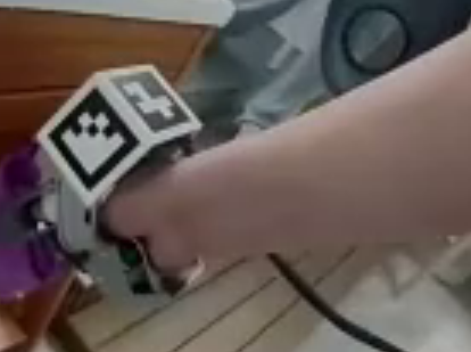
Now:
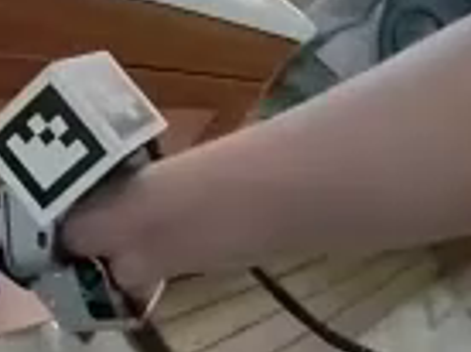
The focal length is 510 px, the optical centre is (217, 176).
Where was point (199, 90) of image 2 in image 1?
hidden
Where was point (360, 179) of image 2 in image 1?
moved
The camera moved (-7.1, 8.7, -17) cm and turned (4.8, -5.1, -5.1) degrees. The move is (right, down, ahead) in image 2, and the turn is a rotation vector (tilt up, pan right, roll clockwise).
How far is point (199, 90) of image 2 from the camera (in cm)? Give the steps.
Match in image 1: hidden, so can't triangulate
Depth by eye ≈ 76.0 cm
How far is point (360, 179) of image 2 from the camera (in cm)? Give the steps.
Match in image 1: it moved, so can't triangulate
Depth by eye ≈ 24.5 cm
